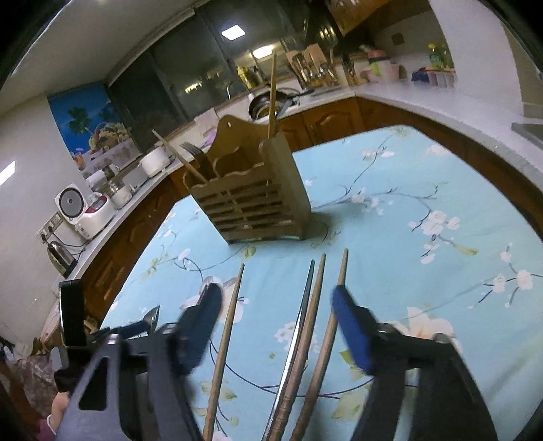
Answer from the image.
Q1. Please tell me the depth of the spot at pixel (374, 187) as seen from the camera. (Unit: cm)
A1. 29.8 cm

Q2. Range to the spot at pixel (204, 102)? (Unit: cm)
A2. 163.9 cm

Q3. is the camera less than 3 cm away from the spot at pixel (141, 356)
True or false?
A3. false

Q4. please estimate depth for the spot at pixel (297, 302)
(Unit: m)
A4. 0.211 m

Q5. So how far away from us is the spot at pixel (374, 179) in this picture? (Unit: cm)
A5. 31.4 cm

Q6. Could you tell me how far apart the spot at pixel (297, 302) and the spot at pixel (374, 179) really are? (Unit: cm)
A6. 23.9 cm

